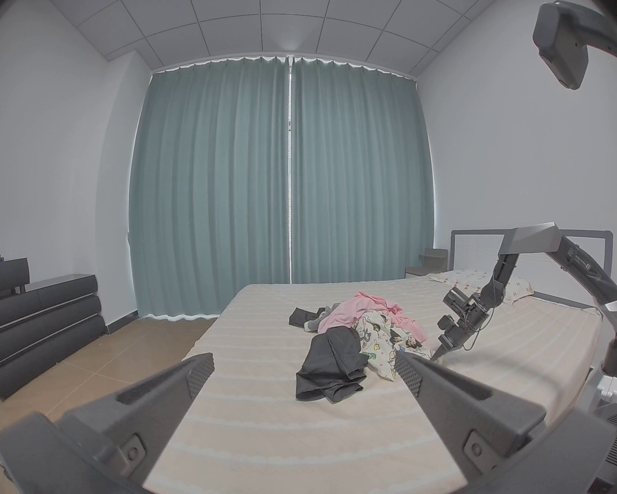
the point at 243,240 distance from lens (meters):
1.72
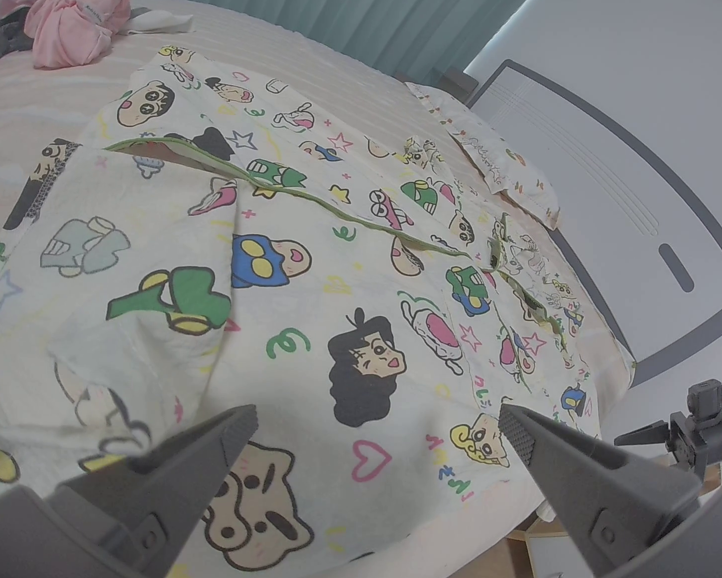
the point at 528,318 distance from lens (meters):
0.25
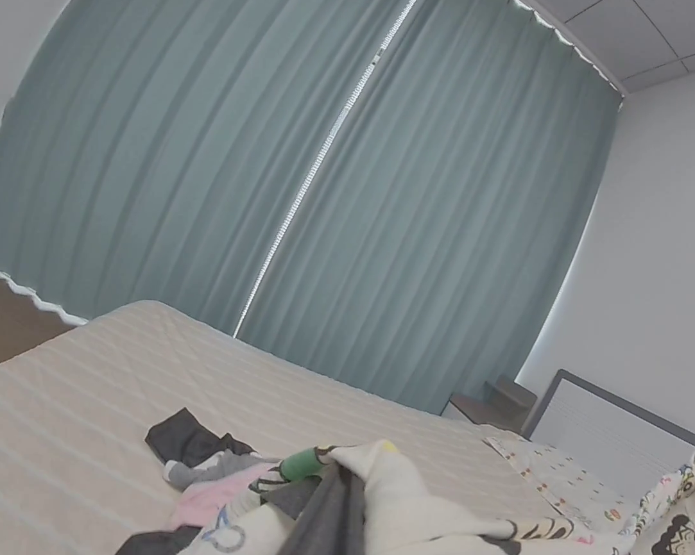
the point at 661,359 distance from lens (meters):
1.06
